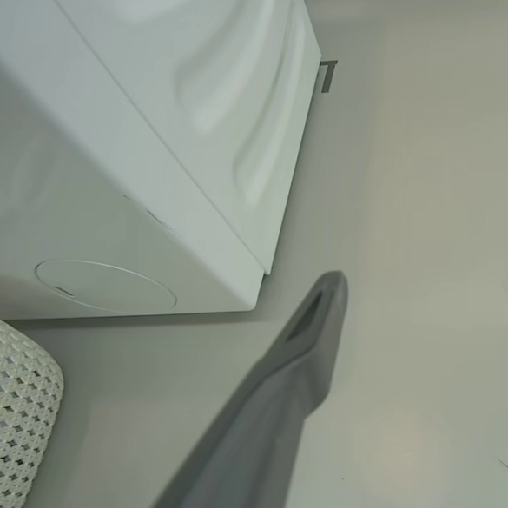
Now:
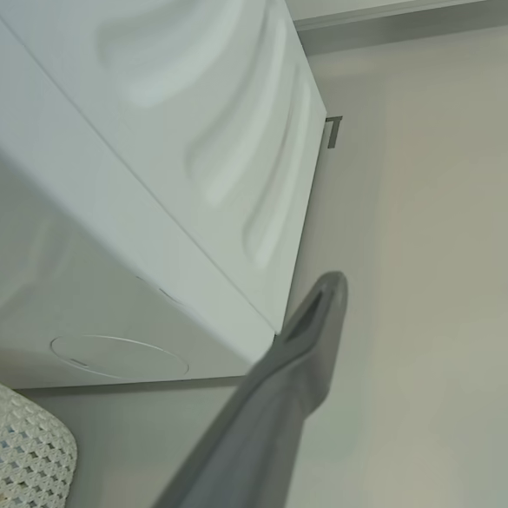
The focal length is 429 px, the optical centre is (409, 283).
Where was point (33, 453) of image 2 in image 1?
[18, 379]
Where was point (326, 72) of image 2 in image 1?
[322, 15]
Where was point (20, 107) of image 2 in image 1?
[5, 2]
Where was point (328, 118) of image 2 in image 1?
[323, 62]
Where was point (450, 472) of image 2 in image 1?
[433, 411]
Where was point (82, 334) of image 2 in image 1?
[68, 259]
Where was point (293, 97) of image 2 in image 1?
[288, 33]
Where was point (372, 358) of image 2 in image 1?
[360, 301]
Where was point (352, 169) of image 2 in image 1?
[347, 115]
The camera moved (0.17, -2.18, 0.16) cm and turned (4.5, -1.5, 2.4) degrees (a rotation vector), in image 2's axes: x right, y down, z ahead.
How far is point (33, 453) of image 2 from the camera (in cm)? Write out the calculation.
Match in image 1: (18, 379)
Lens distortion: too large to triangulate
Estimated depth ≈ 37.5 cm
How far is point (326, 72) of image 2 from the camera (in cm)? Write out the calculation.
Match in image 1: (322, 15)
Lens distortion: small
With the camera's turn undone = (322, 15) rotated by (-4.5, 1.5, -2.4) degrees = (327, 64)
Disparity in y = 64 − 72 = -8 px, too small to triangulate
Estimated depth ≈ 89.8 cm
